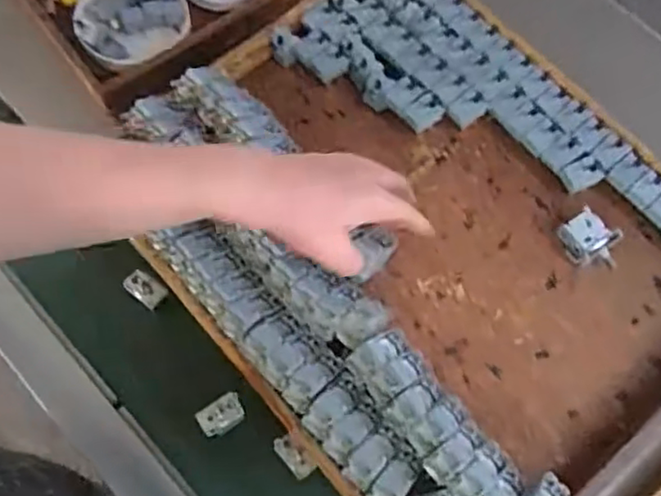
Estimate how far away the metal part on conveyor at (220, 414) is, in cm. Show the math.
Endpoints: (200, 429), (241, 402)
Physical size ≈ 4.6 cm
Size in the image = √((241 − 200)² + (429 − 402)²) = 49 px
Focal length ≈ 650 px
Depth = focal length × physical size / size in the image = 650 × 4.6 / 49 = 61.0 cm
